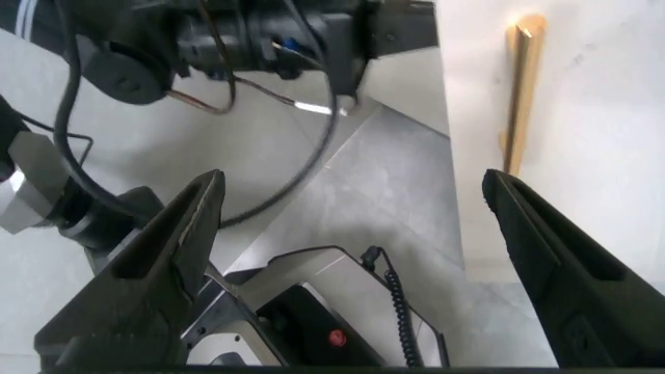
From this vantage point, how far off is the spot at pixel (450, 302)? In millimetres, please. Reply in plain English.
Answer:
It's about 752 mm away.
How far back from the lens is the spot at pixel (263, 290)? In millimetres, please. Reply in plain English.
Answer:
Close to 710 mm.
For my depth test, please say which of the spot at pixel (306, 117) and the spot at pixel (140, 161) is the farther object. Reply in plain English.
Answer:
It's the spot at pixel (306, 117).
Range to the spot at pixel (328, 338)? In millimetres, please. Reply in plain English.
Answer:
About 680 mm.
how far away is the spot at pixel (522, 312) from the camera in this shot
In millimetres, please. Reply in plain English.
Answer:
Close to 683 mm.
